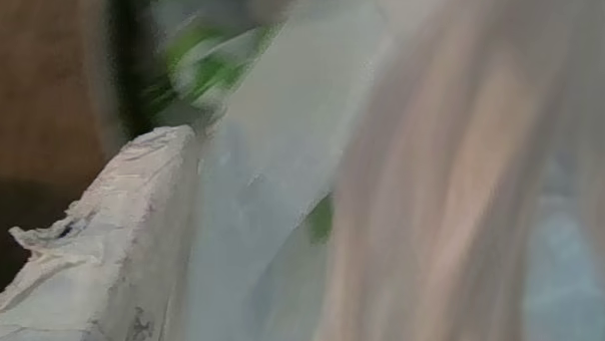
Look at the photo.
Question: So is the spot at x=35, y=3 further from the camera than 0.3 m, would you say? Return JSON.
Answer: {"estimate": true}

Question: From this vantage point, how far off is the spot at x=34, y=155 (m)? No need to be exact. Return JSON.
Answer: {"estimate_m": 0.50}

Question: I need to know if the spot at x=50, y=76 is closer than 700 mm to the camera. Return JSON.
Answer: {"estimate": true}

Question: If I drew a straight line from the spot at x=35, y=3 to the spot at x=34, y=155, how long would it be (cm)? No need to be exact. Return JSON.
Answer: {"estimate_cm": 11}

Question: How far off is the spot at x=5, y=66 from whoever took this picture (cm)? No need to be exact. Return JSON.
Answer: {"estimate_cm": 47}

